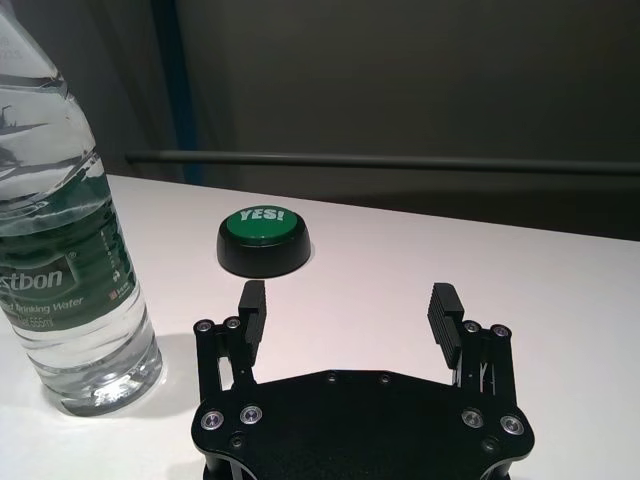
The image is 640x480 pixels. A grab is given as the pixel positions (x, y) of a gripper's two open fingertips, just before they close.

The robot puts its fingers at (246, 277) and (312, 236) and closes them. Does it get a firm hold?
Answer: Yes

